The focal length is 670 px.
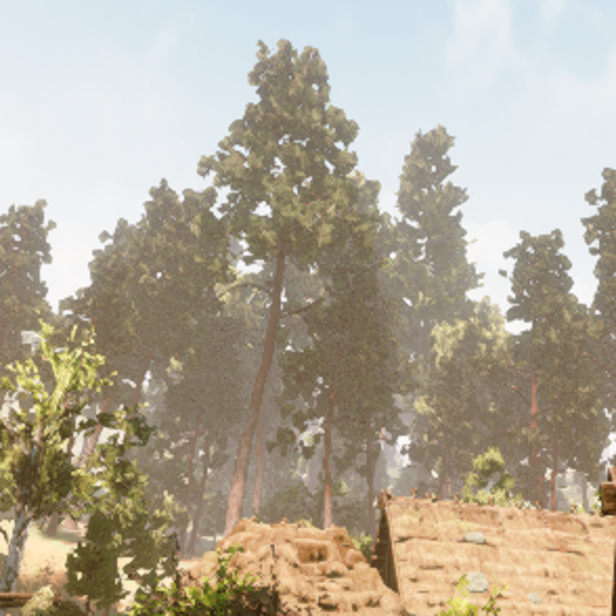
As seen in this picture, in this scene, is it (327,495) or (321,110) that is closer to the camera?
(327,495)

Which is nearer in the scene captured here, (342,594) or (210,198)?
(342,594)

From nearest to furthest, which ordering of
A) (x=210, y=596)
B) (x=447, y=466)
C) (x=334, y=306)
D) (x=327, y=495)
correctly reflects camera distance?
(x=210, y=596) → (x=327, y=495) → (x=334, y=306) → (x=447, y=466)

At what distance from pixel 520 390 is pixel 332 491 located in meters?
24.2

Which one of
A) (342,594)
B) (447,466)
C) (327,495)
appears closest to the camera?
(342,594)

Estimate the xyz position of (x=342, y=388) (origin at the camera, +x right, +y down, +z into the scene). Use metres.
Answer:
(3.40, 7.42, 66.16)

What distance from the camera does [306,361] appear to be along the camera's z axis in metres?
60.9

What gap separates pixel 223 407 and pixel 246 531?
44.9 m

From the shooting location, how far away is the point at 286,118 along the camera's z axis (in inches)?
2753

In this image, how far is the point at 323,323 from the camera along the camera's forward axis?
224ft

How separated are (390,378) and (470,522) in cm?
3621

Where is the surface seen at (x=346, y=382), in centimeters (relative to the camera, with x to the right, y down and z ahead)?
(403, 722, 6998)

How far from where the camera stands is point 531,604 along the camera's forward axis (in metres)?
28.1

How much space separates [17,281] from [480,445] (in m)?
52.1

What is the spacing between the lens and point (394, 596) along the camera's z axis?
86.2 ft

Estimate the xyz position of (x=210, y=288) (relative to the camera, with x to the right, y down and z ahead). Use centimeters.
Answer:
(-1018, -243, 7076)

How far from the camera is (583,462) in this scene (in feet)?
214

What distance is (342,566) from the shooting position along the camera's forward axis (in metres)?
26.3

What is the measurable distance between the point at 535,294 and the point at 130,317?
42.4 metres

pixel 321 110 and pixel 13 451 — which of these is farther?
pixel 321 110

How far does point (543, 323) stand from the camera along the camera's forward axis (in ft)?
229

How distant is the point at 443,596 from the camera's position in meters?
27.9

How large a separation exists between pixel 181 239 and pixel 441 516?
47.8 metres
